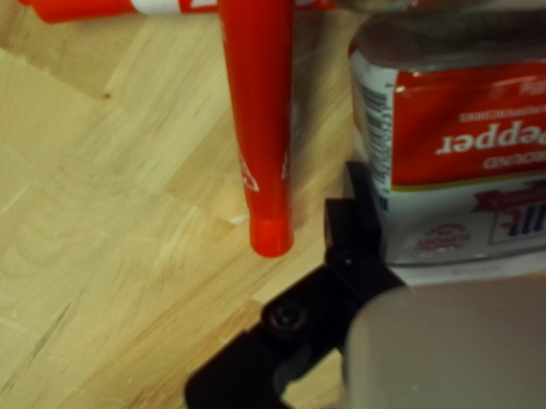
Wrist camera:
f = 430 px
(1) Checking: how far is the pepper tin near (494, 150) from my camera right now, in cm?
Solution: 10.4cm
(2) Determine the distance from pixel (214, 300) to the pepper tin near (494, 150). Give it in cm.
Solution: 15.4cm
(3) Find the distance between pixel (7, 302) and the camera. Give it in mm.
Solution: 207mm
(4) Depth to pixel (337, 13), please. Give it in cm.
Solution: 12.8cm
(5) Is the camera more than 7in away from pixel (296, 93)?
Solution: nope
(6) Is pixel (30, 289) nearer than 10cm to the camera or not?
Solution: nope
